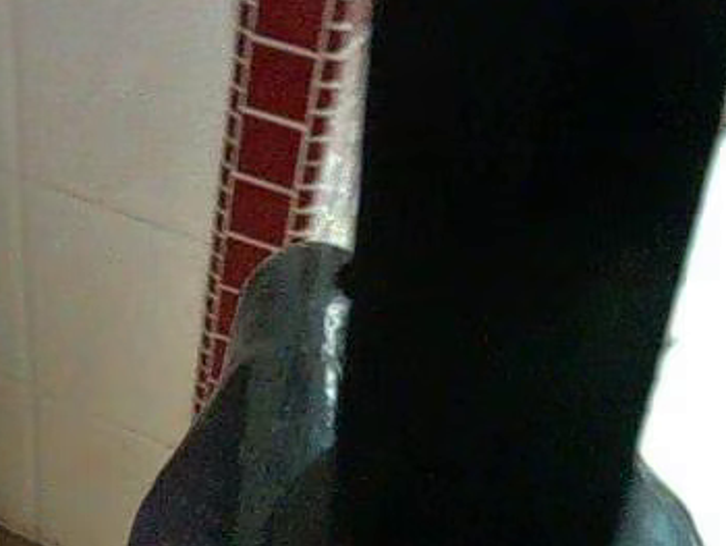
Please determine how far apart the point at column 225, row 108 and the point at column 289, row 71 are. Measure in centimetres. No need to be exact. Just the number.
6
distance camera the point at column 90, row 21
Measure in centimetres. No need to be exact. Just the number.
58
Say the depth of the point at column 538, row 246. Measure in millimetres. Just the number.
52
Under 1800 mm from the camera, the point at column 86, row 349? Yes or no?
Yes.
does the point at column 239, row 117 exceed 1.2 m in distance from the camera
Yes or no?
No.
